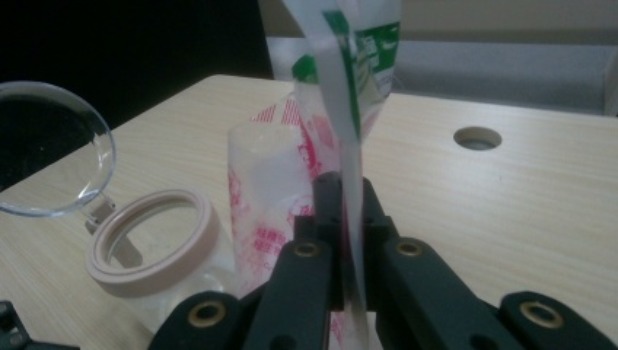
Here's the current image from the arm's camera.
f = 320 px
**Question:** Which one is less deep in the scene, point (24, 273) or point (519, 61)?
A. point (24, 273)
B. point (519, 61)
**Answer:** A. point (24, 273)

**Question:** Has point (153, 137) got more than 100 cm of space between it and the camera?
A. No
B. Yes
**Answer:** A. No

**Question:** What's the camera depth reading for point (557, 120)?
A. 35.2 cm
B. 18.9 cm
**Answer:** A. 35.2 cm

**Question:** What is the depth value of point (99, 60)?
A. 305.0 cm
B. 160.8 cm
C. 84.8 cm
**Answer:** C. 84.8 cm

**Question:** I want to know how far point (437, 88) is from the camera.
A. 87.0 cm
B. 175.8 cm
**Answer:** B. 175.8 cm

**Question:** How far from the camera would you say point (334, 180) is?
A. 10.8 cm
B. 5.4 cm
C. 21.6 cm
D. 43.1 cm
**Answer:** A. 10.8 cm

